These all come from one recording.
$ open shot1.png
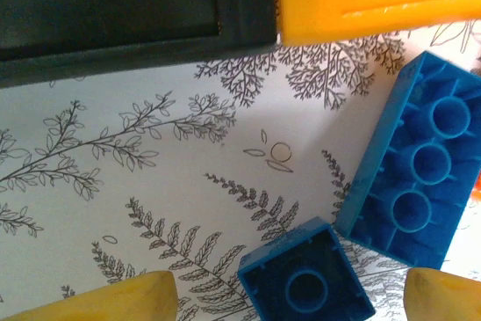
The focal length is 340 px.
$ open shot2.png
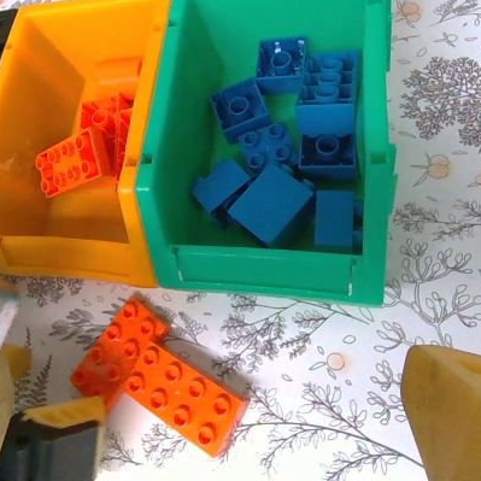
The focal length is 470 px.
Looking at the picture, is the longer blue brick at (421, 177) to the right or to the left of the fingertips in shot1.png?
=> right
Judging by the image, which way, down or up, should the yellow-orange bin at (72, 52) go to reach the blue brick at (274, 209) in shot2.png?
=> down
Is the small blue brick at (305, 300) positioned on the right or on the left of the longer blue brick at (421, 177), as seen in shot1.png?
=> left
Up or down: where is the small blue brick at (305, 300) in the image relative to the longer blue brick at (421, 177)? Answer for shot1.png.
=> down
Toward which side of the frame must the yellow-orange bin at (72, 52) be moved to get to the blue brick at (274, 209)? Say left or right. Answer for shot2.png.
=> right
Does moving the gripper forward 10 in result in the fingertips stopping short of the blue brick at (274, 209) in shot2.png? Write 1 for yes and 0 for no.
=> 0
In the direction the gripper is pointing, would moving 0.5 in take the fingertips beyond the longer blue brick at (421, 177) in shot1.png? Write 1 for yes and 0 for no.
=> 0
